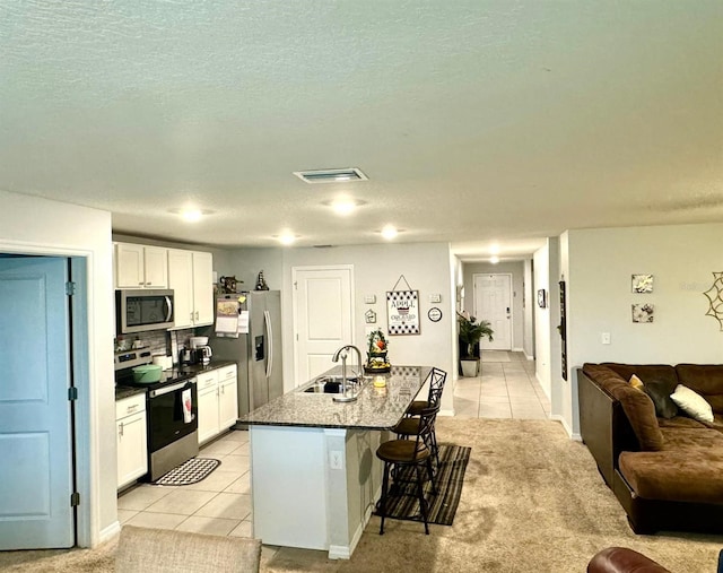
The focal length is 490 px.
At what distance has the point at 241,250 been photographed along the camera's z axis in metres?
7.10

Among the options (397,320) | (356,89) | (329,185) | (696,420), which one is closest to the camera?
(356,89)

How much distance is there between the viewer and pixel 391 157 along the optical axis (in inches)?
90.6

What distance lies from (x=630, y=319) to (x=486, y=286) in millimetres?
7406

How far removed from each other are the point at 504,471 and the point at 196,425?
3.15 metres

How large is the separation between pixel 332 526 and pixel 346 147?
2420 millimetres

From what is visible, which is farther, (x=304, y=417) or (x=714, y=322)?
(x=714, y=322)

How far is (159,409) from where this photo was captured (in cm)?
463

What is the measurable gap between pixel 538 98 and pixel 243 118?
3.29 ft

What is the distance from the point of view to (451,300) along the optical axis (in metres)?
6.74

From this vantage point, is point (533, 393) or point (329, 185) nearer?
point (329, 185)

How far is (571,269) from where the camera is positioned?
539 centimetres

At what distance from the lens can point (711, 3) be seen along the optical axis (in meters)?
1.07

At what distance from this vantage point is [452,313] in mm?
6715

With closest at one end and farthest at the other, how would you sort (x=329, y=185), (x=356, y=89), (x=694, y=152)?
(x=356, y=89)
(x=694, y=152)
(x=329, y=185)

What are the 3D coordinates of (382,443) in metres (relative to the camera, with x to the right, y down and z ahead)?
(0.17, 1.27, 3.98)

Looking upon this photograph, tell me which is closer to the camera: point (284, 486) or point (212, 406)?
point (284, 486)

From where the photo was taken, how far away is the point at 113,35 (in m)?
1.15

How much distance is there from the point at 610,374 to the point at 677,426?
66cm

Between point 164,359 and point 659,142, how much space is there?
485cm

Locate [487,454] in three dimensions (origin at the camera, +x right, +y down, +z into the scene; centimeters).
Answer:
(130, 173, 505)

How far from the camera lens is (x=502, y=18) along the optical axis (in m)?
1.12

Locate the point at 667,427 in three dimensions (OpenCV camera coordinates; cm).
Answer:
(266, 123, 427)
